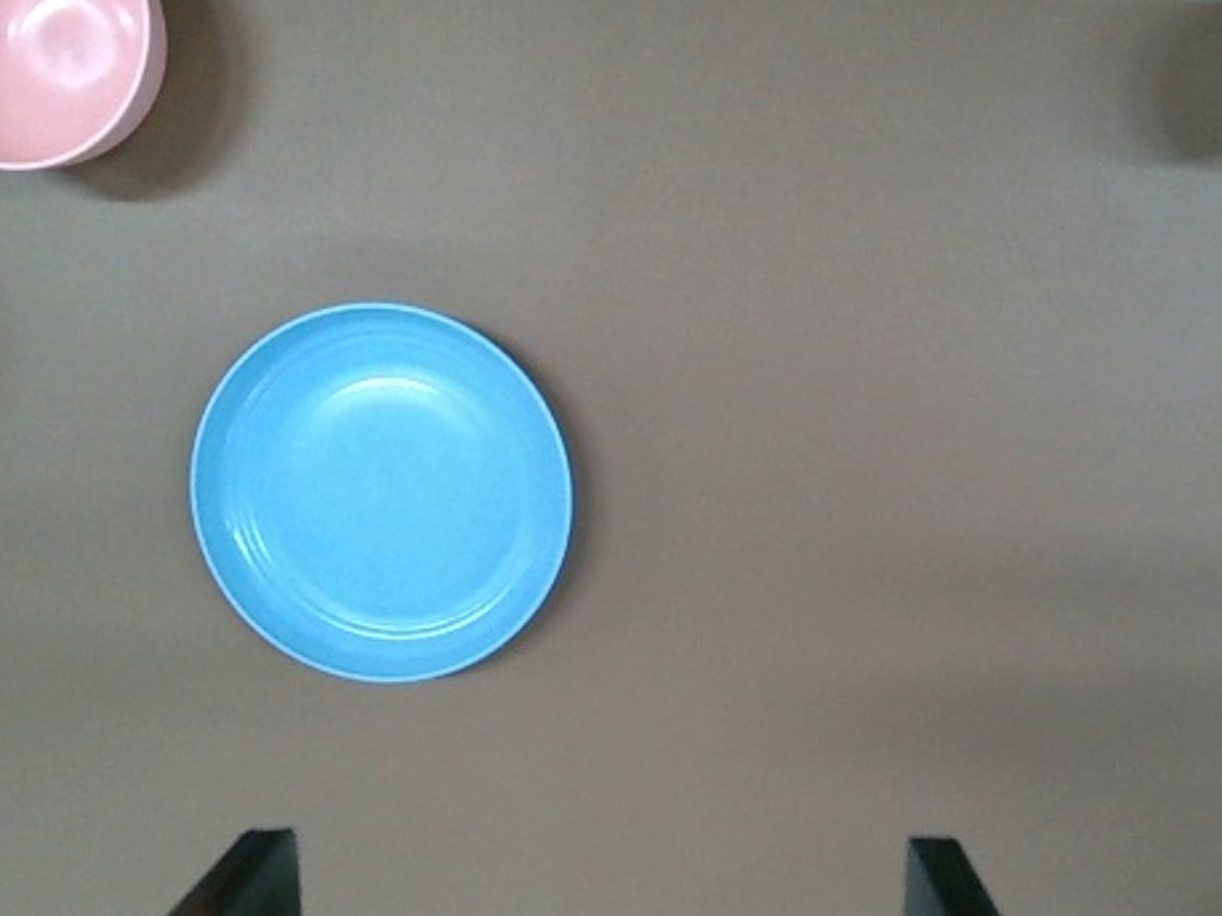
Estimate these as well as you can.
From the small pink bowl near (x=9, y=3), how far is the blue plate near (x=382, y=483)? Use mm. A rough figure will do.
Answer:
298 mm.
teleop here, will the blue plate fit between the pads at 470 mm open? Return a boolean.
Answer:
True
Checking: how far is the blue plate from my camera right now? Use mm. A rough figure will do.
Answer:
548 mm.
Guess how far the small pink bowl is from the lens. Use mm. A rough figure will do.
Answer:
507 mm.
